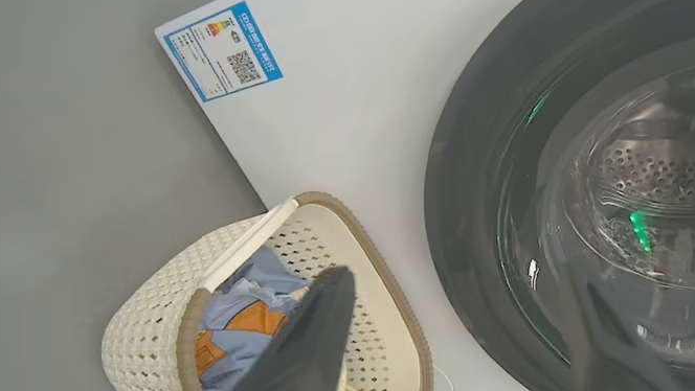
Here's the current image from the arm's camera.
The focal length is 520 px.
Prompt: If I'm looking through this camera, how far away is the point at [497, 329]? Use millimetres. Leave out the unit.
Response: 461

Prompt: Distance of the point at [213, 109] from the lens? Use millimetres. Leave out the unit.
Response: 468

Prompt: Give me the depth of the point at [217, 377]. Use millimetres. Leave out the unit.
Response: 478

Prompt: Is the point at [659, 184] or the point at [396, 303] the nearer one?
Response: point at [659, 184]

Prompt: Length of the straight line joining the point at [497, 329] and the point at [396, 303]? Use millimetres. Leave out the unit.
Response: 102

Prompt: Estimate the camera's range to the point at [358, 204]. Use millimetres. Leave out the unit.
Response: 469

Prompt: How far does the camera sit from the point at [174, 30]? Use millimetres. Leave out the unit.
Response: 440

